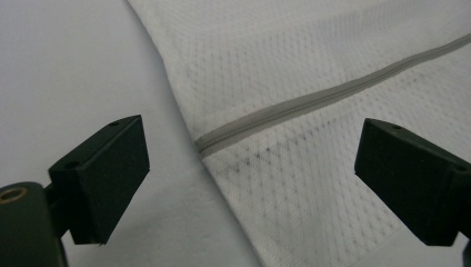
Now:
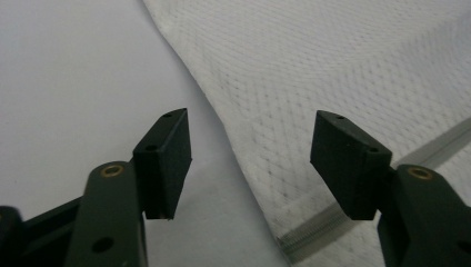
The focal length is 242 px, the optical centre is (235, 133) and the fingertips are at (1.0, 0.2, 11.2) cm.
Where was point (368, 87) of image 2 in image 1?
[286, 48]
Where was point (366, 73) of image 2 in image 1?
[286, 39]
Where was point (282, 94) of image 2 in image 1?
[217, 45]
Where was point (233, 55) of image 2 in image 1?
[183, 16]
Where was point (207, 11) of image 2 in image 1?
out of view
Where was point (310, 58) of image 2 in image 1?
[247, 25]
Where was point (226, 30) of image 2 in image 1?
out of view
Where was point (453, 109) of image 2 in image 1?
[347, 71]
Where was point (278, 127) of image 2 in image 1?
[209, 68]
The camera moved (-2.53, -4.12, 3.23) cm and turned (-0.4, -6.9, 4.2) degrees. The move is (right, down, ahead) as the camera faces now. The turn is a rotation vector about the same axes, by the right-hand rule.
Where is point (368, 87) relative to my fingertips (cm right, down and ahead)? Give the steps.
In image 1: (286, 48)
Lens distortion: small
Corrected for the turn = (286, 48) rotated by (0.4, 6.9, -4.2) degrees = (311, 39)
Parallax in x = 311 - 368 = -57 px
Pixels from centre = 311 - 235 = 76 px
Depth = (focal length × move right - pixels from centre × move ahead) / parallax = (242 × (-2.53) - 76 × 3.23) / (-57) = (-612.26 - 245.48) / (-57) = -857.74 / (-57) = 15.0 cm
Right of the camera = (x - centre x) × depth / focal length = (368 - 235) × 15.0 / 242 = 8.2 cm
Down from the camera = (y - centre y) × depth / focal length = (87 - 133) × 15.0 / 242 = -2.9 cm
Offset = (right, down, depth) - fingertips = (8.2, -2.9, 15.0) - (1.0, 0.2, 11.2) = (7.2, -3.1, 3.8) cm
Between the fingers? no
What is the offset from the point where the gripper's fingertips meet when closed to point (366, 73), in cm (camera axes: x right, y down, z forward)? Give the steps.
In image 1: (286, 39)
Lens distortion: small
Corrected for the turn = (286, 39) rotated by (0.4, 6.9, -4.2) degrees = (310, 29)
Parallax in x = 310 - 366 = -56 px
Pixels from centre = 310 - 235 = 75 px
Depth = (focal length × move right - pixels from centre × move ahead) / parallax = (242 × (-2.53) - 75 × 3.23) / (-56) = (-612.26 - 242.25) / (-56) = -854.51 / (-56) = 15.3 cm
Right of the camera = (x - centre x) × depth / focal length = (366 - 235) × 15.3 / 242 = 8.3 cm
Down from the camera = (y - centre y) × depth / focal length = (73 - 133) × 15.3 / 242 = -3.8 cm
Offset = (right, down, depth) - fingertips = (8.3, -3.8, 15.3) - (1.0, 0.2, 11.2) = (7.3, -4.0, 4.1) cm
Between the fingers? no
